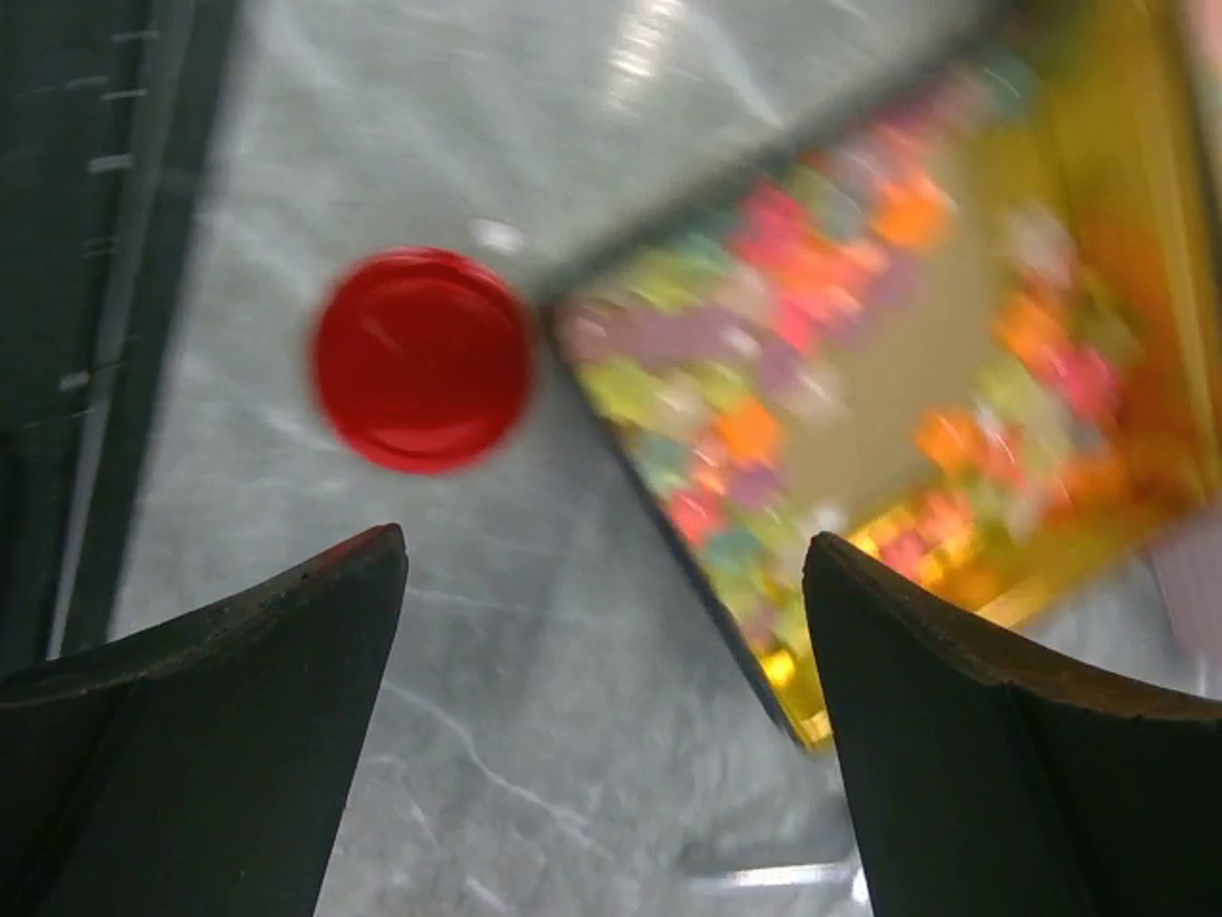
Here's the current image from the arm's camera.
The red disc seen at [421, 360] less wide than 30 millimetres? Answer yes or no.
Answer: No.
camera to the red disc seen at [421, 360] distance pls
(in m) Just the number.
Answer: 0.213
